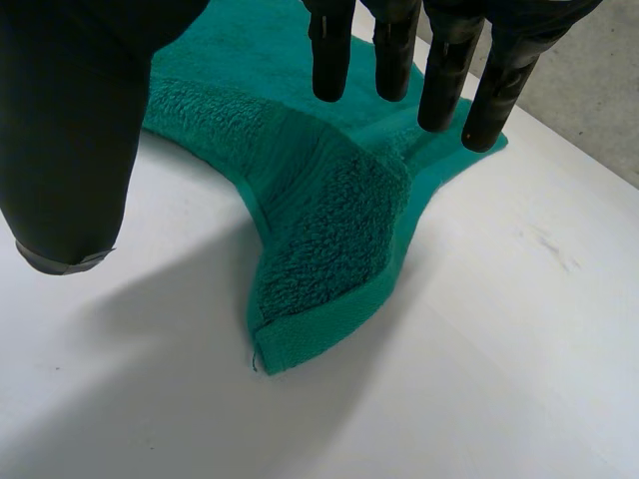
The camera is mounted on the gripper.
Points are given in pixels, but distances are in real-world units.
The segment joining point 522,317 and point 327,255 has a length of 142 millimetres.
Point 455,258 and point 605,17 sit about 514 millimetres from each other.
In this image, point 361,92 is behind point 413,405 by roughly 195 millimetres.
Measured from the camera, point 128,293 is 143 millimetres away.
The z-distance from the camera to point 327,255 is 156 millimetres.
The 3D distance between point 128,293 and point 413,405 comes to 119 millimetres.
